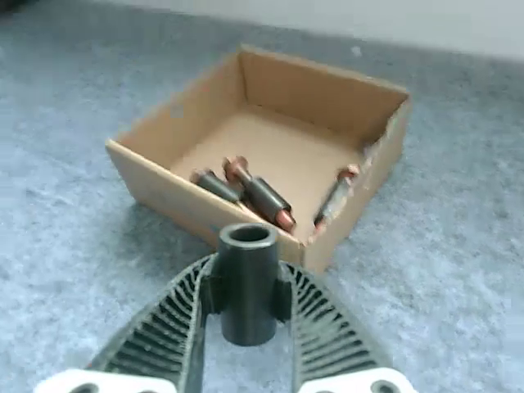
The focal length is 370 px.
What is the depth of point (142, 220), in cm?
26.7
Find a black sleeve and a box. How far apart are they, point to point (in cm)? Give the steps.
Black sleeve: at (247, 282), depth ≈ 10.8 cm
Box: at (173, 201), depth ≈ 23.1 cm
Offset in the image plane ≈ 5.9 cm
Depth offset = 23.1 - 10.8 = 12.3 cm
Total distance = sqrt(offset in the image plane^2 + depth offset^2) = sqrt(5.9^2 + 12.3^2) = 13.6 cm
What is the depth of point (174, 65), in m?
0.429
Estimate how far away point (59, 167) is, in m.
0.318
